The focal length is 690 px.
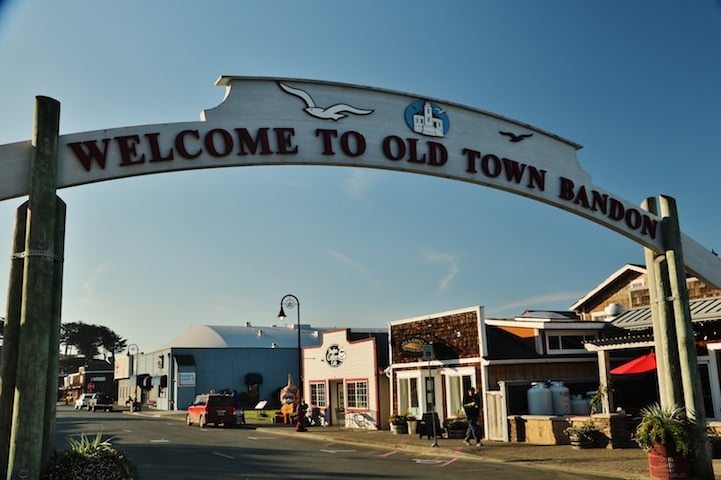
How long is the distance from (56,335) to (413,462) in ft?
38.2

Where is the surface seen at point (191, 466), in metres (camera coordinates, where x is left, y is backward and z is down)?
(4.17, -17.03, 5.61)

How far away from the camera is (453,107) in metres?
12.0

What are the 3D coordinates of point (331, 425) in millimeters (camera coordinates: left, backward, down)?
(1377, -33219, 8963)

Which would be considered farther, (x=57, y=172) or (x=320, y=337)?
(x=320, y=337)

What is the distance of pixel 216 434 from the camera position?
29.3 metres

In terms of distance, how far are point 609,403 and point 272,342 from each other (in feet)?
156

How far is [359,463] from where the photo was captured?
1770 centimetres

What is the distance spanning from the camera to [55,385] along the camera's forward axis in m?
8.52

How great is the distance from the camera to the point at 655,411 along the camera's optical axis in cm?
1326

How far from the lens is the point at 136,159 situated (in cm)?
932

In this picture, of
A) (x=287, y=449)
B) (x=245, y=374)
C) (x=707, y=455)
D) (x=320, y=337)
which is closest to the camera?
(x=707, y=455)

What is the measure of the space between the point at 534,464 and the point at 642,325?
7321 mm

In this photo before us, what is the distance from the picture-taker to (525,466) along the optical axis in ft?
54.4

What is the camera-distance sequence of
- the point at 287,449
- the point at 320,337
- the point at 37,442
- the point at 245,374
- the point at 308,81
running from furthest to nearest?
1. the point at 320,337
2. the point at 245,374
3. the point at 287,449
4. the point at 308,81
5. the point at 37,442

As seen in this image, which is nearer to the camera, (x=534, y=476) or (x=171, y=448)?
(x=534, y=476)

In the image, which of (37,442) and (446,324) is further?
(446,324)

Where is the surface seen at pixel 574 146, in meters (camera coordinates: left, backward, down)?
(-4.18, -13.46, -1.83)

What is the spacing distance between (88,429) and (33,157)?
93.5 feet

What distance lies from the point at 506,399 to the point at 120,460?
642 inches

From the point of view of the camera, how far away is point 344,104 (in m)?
11.0

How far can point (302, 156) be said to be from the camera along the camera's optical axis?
10555 mm

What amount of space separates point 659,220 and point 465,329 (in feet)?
38.7
